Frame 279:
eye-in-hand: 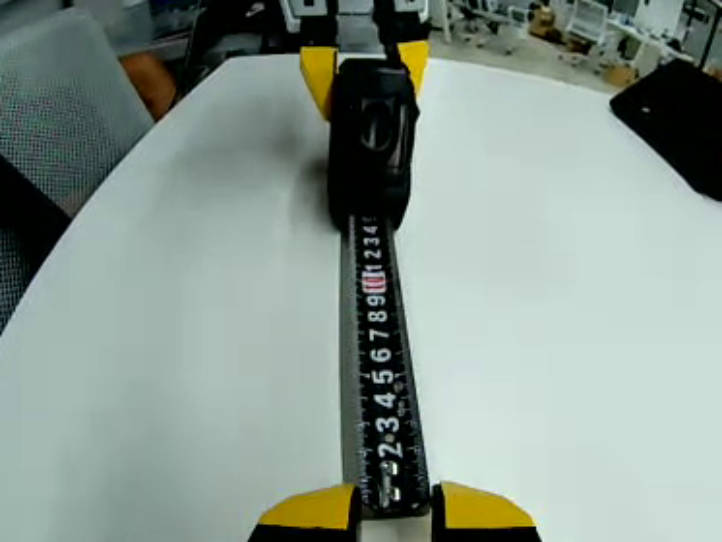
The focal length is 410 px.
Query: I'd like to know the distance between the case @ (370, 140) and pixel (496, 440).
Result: Roughly 15.5 cm in a straight line.
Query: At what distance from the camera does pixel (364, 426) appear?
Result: Approximately 13.7 cm.
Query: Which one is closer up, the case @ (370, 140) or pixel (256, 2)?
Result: The case @ (370, 140), I think.
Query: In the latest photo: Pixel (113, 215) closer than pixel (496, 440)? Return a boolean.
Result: false
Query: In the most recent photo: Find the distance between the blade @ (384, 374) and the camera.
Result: Close to 15.5 cm.
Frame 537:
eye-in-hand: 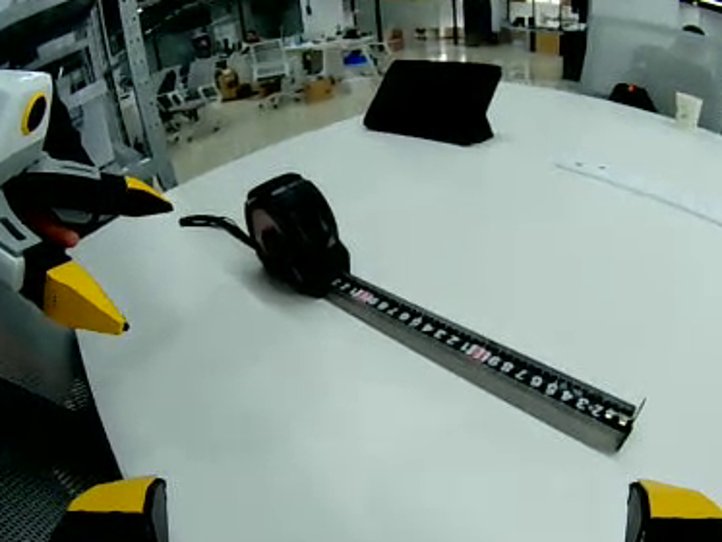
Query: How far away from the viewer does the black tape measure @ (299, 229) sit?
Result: Estimated at 29.8 cm.
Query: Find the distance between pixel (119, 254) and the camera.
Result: Depth: 44.2 cm.
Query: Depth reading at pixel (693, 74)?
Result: The depth is 74.2 cm.
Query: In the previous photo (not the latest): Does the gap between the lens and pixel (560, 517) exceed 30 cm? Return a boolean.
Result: false
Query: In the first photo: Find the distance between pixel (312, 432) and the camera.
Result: 14.9 cm or so.
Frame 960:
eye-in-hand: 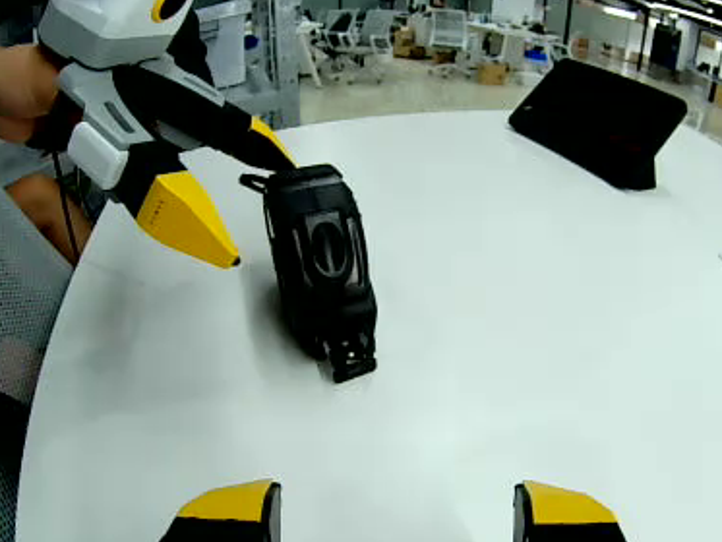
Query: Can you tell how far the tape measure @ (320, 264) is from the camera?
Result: About 20.1 cm from the camera.
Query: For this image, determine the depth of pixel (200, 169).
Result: 47.0 cm from the camera.
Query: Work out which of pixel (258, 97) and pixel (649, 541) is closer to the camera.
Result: Should be pixel (649, 541).
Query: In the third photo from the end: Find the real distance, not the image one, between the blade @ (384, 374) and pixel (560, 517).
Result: About 9.1 cm apart.
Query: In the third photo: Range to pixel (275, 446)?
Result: Somewhere near 18.0 cm.
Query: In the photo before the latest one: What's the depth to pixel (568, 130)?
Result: 60.4 cm or so.
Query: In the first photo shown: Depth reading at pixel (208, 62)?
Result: Looks like 99.7 cm.
